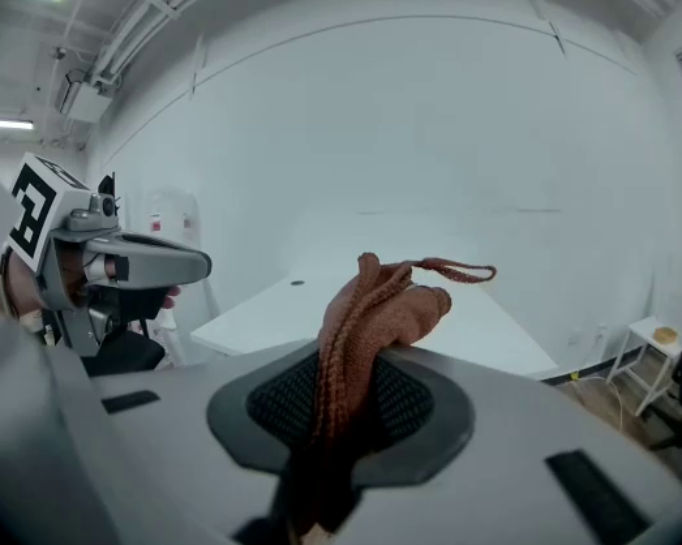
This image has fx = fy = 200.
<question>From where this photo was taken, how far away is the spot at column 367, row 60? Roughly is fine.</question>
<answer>0.63 m</answer>
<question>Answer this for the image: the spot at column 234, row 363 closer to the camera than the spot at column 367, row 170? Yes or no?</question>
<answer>yes</answer>
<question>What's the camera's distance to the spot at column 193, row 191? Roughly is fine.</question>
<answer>1.13 m</answer>
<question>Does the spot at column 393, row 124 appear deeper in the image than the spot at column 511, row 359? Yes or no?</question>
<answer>yes</answer>
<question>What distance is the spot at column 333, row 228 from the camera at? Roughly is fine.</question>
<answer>0.92 m</answer>
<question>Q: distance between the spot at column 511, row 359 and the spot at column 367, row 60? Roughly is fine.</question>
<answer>1.28 m</answer>
